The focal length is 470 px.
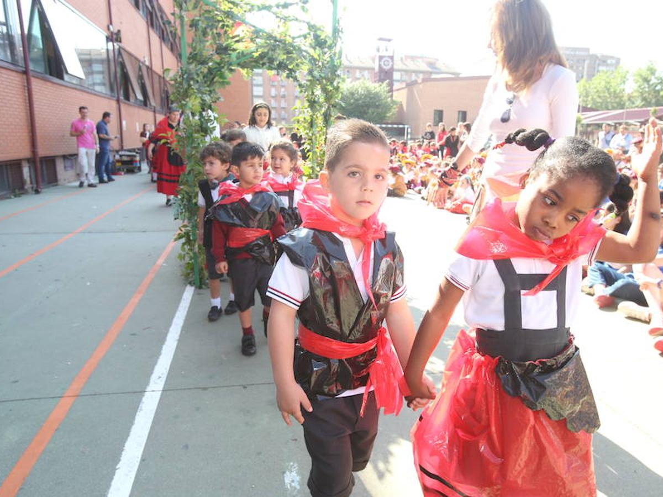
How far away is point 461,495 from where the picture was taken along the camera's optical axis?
1.66 meters

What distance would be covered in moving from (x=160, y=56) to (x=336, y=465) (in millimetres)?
29431

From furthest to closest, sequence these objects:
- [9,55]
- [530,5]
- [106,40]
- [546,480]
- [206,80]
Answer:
1. [106,40]
2. [9,55]
3. [206,80]
4. [530,5]
5. [546,480]

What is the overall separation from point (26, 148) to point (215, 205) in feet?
31.9

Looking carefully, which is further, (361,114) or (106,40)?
(361,114)

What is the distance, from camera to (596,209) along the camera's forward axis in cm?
164

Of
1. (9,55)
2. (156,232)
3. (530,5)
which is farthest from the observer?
(9,55)

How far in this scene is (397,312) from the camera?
1975 mm

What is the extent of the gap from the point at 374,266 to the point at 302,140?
531 centimetres

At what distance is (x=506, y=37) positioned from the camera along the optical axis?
2.54 metres

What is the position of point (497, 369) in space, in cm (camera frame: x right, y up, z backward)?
(61, -44, -172)

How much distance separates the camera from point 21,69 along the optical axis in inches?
423

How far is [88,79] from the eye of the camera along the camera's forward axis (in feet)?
50.0

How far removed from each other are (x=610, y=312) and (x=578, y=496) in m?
3.75

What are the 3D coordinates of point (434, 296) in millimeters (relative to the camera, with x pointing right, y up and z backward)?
(382, -179, -1732)

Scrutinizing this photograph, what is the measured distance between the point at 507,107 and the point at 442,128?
16.5 m

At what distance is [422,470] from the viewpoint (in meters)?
1.75

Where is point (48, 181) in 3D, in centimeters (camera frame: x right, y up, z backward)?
(-751, 177, -1266)

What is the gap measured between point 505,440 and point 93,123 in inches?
613

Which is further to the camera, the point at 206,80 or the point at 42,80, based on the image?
the point at 42,80

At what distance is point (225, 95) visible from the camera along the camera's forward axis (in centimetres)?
2725

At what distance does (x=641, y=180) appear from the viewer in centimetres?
173
